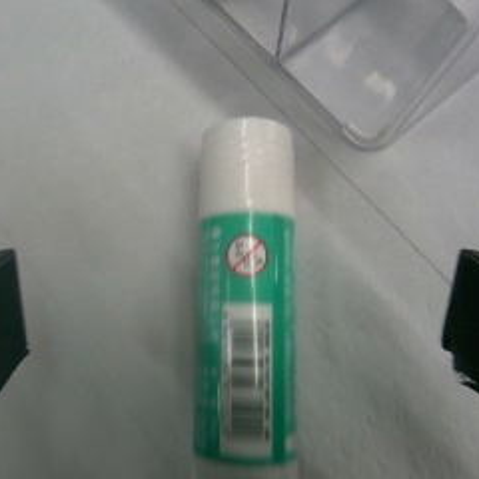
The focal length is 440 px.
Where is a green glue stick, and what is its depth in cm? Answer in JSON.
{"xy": [244, 428], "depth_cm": 9.5}
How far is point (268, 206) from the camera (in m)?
0.107
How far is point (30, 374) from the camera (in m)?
0.127
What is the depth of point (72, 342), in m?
0.128
